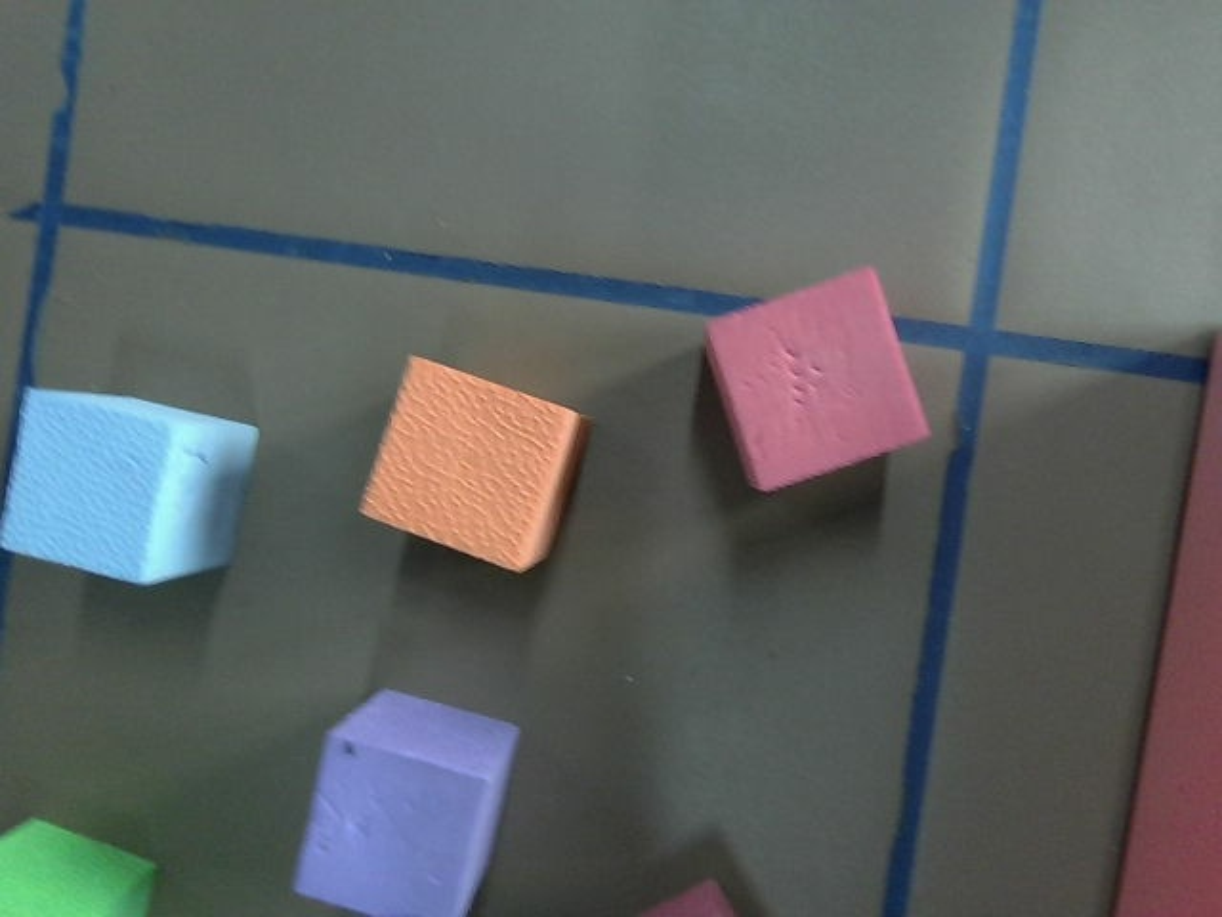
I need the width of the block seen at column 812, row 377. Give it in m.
0.062
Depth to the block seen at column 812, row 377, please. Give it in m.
0.303
